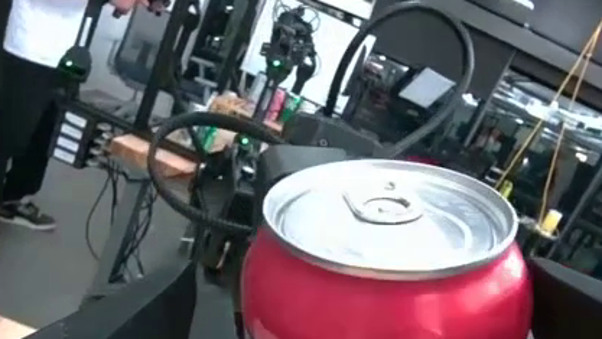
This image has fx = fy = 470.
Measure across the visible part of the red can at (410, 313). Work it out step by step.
Actual size ~ 5.6 cm
Endpoints: (244, 313), (530, 313)
Size in pixels = 530 - 244 = 286 px
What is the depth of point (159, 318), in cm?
8.7
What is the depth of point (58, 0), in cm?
164.6
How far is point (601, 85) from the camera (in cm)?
361.5
